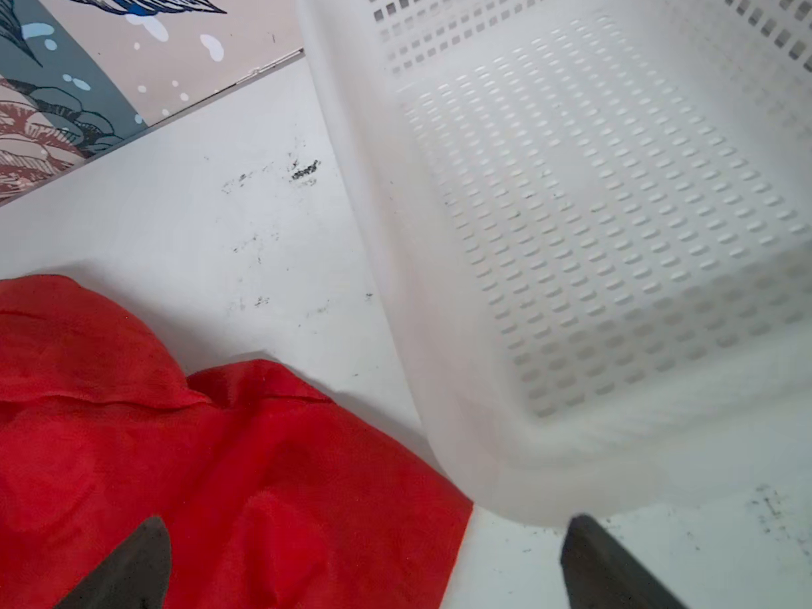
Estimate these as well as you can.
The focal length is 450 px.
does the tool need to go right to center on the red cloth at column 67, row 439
no

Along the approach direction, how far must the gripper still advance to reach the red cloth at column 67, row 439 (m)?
0.116m in the pointing direction.

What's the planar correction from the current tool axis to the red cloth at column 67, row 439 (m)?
You'd move 0.157m left and 0.088m down.

